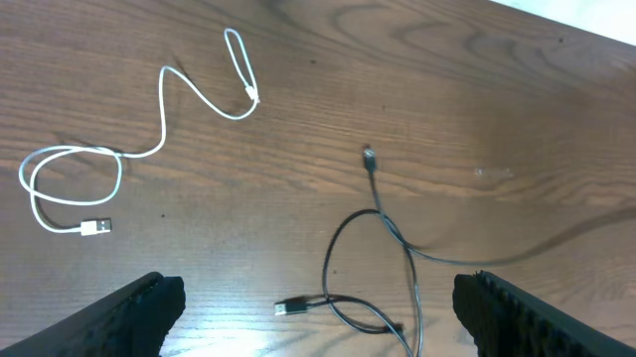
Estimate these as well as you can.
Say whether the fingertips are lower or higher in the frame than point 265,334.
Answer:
In the frame, the fingertips appear higher than point 265,334.
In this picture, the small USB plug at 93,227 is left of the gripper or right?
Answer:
Hmm, left.
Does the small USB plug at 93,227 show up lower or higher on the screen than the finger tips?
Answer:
The small USB plug at 93,227 is higher in the picture.
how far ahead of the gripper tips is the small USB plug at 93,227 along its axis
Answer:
The small USB plug at 93,227: 21.2 centimetres.
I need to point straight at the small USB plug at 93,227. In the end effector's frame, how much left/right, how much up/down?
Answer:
It's 24.2 centimetres left and 12.5 centimetres down in the gripper's frame.
